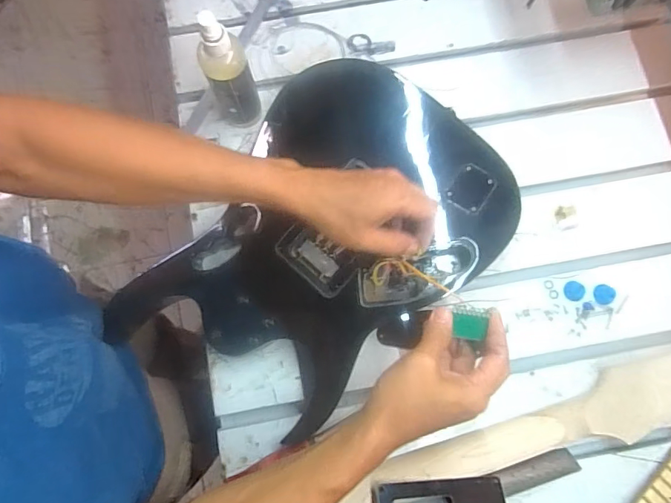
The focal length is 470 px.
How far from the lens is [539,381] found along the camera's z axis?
54.5cm

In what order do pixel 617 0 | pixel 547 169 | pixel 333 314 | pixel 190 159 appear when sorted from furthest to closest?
pixel 333 314 > pixel 547 169 > pixel 617 0 > pixel 190 159

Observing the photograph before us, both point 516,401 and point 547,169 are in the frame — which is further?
point 547,169

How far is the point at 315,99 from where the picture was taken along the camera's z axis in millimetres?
553

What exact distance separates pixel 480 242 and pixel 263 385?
0.961ft

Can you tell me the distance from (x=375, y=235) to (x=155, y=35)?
143.8cm

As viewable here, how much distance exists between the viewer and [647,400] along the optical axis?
1.658 ft

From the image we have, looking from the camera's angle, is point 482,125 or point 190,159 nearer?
point 190,159

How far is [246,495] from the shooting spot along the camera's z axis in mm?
376

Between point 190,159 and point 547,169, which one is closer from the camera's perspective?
point 190,159

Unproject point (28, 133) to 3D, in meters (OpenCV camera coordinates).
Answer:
(-0.221, -0.085, 0.339)

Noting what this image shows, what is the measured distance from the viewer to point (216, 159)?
15.58 inches

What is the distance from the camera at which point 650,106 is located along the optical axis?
0.618 meters

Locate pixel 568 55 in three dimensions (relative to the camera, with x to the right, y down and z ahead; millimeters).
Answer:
(315, -266, 638)

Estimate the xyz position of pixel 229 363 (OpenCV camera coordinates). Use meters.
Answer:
(-0.124, 0.131, 0.551)

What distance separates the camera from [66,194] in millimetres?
379

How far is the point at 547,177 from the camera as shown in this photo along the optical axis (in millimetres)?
604

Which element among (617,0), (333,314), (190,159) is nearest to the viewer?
(190,159)

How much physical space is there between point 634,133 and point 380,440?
0.526 metres

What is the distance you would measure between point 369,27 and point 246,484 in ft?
1.869

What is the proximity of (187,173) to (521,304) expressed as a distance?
0.408 m

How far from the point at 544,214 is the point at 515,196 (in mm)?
105

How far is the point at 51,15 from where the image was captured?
1.557m
